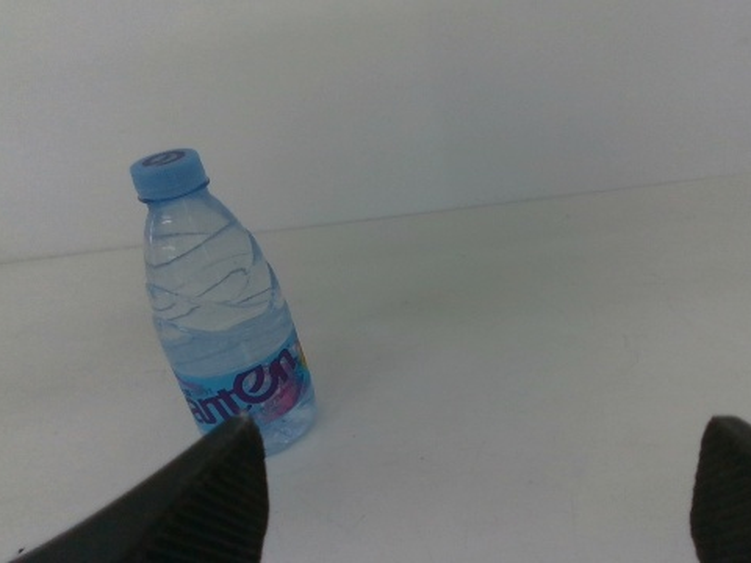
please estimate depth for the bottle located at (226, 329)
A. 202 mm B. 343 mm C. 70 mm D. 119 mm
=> B
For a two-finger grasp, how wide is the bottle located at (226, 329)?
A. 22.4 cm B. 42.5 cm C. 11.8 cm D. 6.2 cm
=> D
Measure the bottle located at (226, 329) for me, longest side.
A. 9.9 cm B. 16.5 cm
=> B
